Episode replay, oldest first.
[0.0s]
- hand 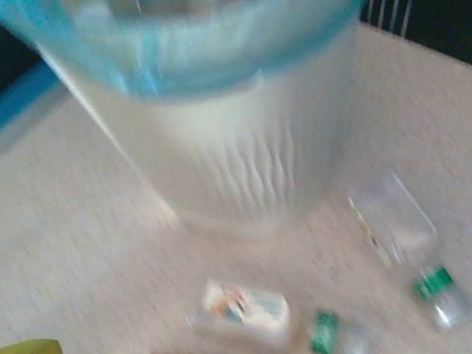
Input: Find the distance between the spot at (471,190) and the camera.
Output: 464 mm
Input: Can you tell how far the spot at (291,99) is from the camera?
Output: 292 mm
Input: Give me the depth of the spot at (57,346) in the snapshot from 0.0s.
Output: 91 mm
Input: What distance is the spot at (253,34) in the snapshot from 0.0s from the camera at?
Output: 227 mm
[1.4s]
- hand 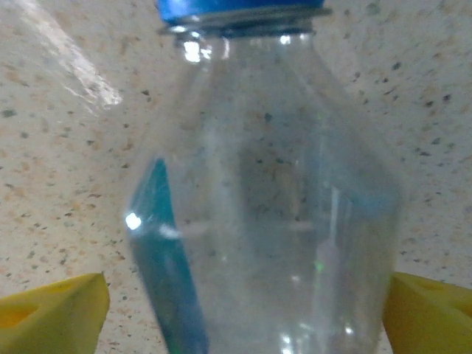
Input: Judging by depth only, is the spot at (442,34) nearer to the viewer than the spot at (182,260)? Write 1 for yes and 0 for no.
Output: 1
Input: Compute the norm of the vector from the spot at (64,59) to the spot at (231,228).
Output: 76 mm
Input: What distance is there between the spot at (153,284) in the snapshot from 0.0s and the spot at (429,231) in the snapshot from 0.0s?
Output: 289 mm
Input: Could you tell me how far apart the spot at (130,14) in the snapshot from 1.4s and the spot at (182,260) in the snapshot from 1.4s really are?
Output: 85 mm
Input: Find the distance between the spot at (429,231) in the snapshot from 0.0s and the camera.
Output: 389 mm
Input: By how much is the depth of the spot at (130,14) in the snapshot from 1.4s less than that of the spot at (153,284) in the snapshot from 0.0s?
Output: 392 mm
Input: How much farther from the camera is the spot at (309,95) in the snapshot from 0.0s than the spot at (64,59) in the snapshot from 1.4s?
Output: 225 mm
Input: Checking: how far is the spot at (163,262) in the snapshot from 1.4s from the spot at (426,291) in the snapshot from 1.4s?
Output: 88 mm
